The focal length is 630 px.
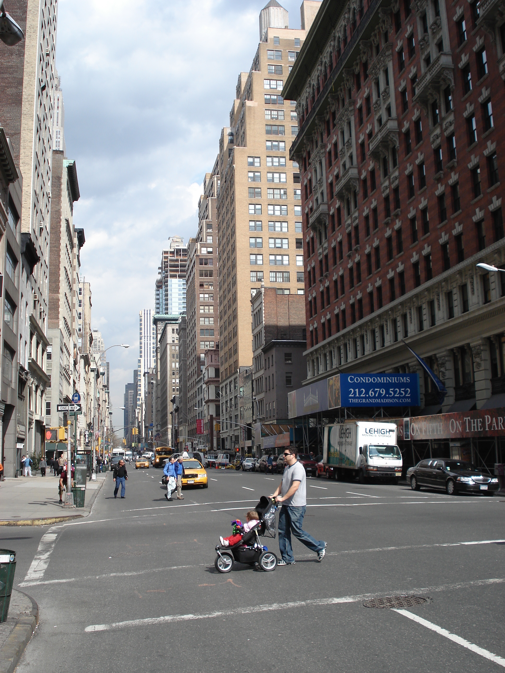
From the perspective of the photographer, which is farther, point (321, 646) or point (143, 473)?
point (143, 473)

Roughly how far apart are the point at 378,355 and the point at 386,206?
1166 cm

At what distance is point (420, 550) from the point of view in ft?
37.6

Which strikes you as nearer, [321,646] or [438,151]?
[321,646]

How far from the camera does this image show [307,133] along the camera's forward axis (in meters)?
68.6

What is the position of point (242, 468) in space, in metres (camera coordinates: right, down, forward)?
(-1.11, 14.75, 70.88)

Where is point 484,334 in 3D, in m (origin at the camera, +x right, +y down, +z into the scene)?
(13.12, -0.09, 35.84)

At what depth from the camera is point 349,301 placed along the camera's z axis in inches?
2235

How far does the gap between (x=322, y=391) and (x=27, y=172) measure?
3056cm

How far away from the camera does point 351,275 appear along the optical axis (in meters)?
56.9

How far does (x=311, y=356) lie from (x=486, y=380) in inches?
1294

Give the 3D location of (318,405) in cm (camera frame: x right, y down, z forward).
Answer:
(527, 550, 5025)

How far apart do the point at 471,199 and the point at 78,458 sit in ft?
139

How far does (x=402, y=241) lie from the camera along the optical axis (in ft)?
153

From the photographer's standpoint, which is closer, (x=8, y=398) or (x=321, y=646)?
(x=321, y=646)

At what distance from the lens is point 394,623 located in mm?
6891

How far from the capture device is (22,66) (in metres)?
55.4

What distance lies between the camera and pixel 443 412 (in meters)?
40.4

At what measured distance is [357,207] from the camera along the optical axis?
55.8 m

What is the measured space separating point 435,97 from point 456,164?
576cm

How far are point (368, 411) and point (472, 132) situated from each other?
21.7 meters

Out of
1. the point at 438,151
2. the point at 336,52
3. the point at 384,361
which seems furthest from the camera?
the point at 336,52

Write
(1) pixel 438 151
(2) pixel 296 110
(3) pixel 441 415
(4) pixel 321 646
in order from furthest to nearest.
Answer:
1. (2) pixel 296 110
2. (1) pixel 438 151
3. (3) pixel 441 415
4. (4) pixel 321 646
